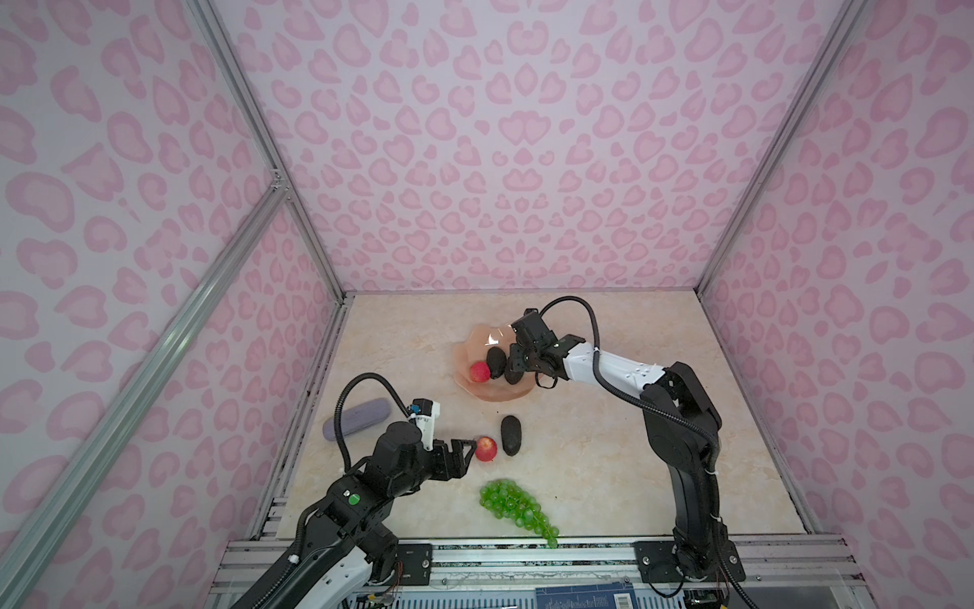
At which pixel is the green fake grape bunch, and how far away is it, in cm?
(501, 497), 79.4 cm
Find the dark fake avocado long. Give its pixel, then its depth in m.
(496, 359), 1.025 m
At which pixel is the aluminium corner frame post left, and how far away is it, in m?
(323, 252), 1.132 m
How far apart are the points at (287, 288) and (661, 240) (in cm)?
105.8
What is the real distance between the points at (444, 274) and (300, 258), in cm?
41.3
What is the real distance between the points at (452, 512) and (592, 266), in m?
0.81
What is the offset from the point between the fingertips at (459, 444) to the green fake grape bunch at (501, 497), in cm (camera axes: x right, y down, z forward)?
8.8, 11.5, 1.2
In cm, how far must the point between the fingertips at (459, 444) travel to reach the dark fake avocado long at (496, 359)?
29.7
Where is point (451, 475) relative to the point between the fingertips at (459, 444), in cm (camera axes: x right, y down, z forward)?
-0.3, 2.2, -10.4
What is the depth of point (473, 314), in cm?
118.3
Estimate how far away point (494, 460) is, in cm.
88.3
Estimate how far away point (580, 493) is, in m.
0.84
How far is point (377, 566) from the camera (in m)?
0.65
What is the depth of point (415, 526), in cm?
80.3
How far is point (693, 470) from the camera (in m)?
0.55
